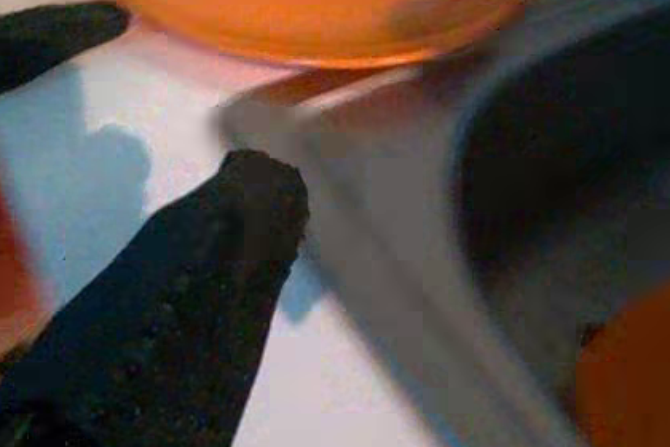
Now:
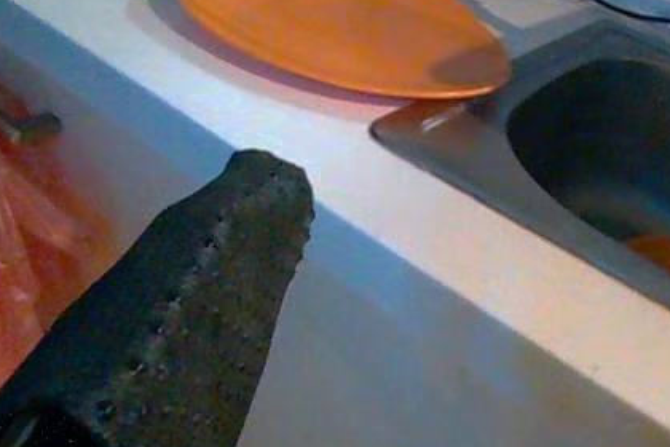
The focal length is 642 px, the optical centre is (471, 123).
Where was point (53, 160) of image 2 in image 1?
hidden
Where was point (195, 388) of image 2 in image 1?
on the gripper
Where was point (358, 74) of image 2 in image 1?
[267, 14]
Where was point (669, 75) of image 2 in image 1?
out of view
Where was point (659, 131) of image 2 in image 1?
out of view
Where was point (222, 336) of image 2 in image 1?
on the gripper
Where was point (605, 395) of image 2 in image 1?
out of view
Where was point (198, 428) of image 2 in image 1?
on the gripper
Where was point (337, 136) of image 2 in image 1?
[162, 119]
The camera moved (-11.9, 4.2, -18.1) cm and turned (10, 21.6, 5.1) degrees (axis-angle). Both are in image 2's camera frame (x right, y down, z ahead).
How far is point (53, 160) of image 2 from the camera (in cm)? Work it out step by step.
Same point in image 1: hidden, so can't triangulate
Depth ≈ 43.1 cm
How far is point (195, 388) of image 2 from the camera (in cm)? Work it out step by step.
Same point in image 1: it moves with the camera, so can't triangulate
Depth ≈ 6.5 cm
